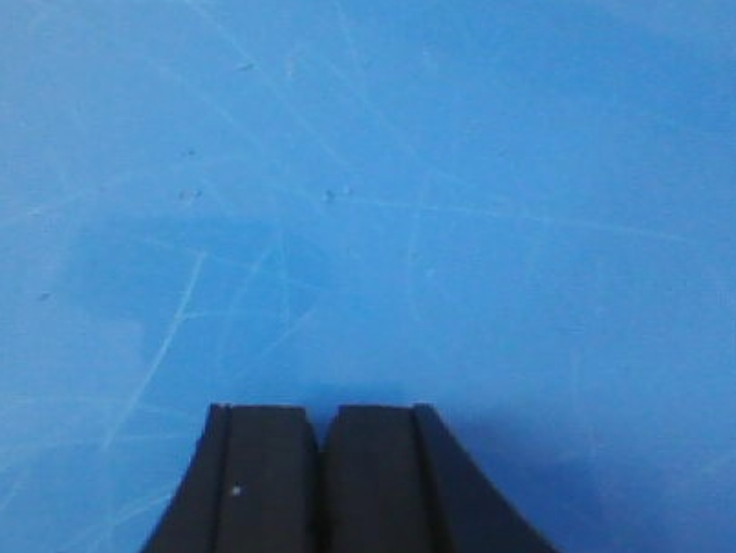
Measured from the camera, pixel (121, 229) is 13 cm away.
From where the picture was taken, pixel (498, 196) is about 13 cm away.
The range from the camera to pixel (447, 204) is 13 cm.
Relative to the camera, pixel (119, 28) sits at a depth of 12 cm.
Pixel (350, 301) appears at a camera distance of 13 cm.
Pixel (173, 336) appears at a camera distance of 13 cm.
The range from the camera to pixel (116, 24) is 12 cm.
